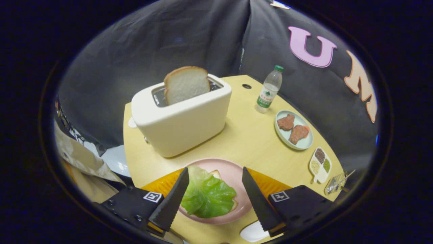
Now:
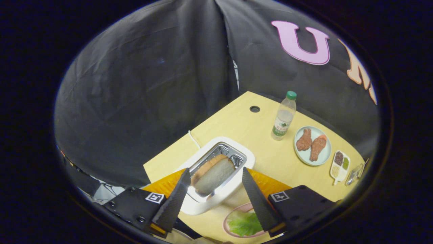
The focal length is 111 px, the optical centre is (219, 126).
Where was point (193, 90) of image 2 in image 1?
[198, 60]
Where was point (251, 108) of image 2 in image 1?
[243, 85]
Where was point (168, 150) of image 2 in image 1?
hidden
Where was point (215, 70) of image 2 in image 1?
[224, 50]
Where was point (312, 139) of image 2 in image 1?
[294, 124]
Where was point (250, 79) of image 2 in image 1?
[251, 65]
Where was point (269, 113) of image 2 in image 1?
[258, 93]
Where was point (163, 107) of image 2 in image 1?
[167, 66]
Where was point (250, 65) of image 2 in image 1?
[256, 54]
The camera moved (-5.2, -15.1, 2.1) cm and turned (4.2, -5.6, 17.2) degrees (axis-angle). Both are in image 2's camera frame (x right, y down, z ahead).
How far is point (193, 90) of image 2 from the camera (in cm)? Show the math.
Same point in image 1: (198, 60)
Lens distortion: too large to triangulate
Estimated depth: about 63.5 cm
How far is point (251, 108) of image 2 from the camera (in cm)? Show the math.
Same point in image 1: (243, 85)
Lens distortion: too large to triangulate
Estimated depth: about 57.7 cm
